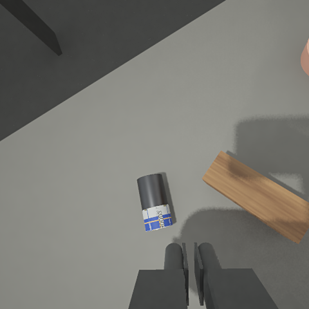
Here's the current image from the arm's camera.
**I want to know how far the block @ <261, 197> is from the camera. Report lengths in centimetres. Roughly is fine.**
The block @ <261, 197> lies at roughly 15 cm from the camera.

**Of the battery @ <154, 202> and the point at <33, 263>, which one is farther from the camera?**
When the point at <33, 263> and the battery @ <154, 202> are compared by camera distance, the farther is the point at <33, 263>.

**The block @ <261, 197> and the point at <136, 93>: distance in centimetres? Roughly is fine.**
The Euclidean distance from the block @ <261, 197> to the point at <136, 93> measures 18 cm.

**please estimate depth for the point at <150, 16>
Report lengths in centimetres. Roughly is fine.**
In camera coordinates, the point at <150, 16> has a depth of 154 cm.

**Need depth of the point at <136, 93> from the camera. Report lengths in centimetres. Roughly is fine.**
From where the picture was taken, the point at <136, 93> is about 26 cm away.

